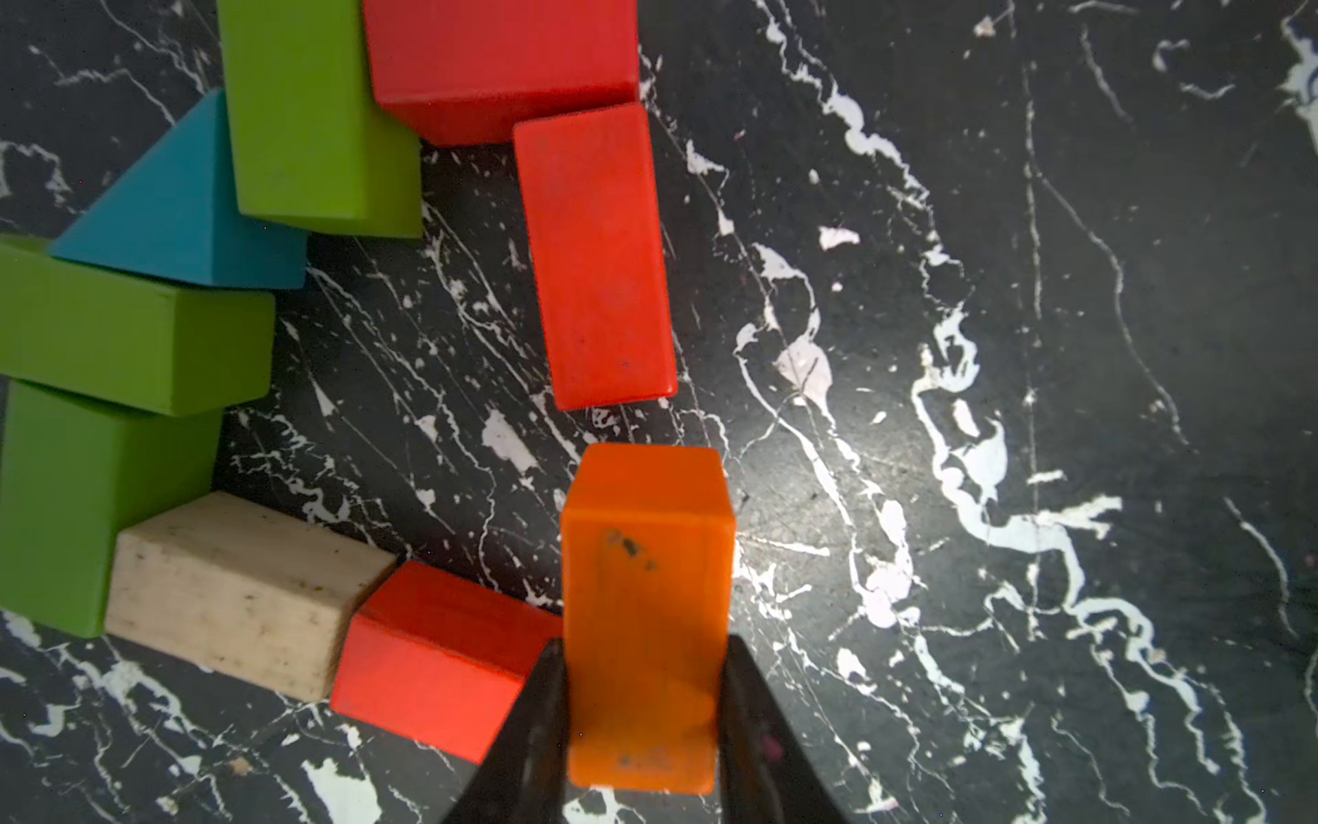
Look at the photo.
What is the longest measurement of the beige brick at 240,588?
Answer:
61 millimetres
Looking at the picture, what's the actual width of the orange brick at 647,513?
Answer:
28 millimetres
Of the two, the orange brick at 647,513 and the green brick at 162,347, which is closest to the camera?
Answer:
the orange brick
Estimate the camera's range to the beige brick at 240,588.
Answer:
119 millimetres
